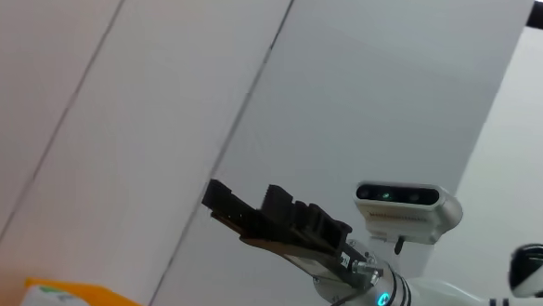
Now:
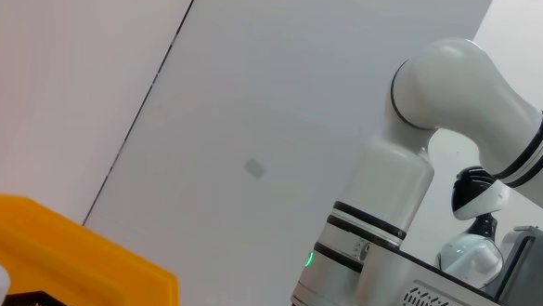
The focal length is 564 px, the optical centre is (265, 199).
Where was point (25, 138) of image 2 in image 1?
[99, 236]
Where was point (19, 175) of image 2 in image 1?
[94, 267]
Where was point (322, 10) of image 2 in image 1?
[341, 115]
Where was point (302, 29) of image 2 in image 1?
[325, 131]
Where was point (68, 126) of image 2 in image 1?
[133, 225]
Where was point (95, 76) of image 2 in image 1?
[154, 183]
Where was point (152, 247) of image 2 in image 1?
out of view
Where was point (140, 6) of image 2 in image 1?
[189, 126]
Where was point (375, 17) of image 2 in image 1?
[387, 117]
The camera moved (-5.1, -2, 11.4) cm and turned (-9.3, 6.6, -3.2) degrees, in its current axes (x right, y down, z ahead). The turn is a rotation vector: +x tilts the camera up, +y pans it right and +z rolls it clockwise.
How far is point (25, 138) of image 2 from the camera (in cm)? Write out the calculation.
In image 1: (99, 236)
Lens distortion: small
Without the rotation = (99, 236) rotated by (9.3, -6.6, 3.2) degrees = (25, 132)
Shift in y = 132 - 138 = -6 px, too small to triangulate
Depth by eye ~ 62.5 cm
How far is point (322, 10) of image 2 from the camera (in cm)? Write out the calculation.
In image 1: (341, 115)
Lens distortion: small
Without the rotation = (341, 115) rotated by (9.3, -6.6, 3.2) degrees = (284, 22)
Shift in x = 284 - 322 = -38 px
Pixels from centre = 284 - 265 = 19 px
Depth = (focal length * move right - pixels from centre * move ahead) / shift = (564 * (-5.1) - 19 * 11.4) / (-38) = (-2876.4 - 216.6) / (-38) = -3093 / (-38) = 81.4 cm
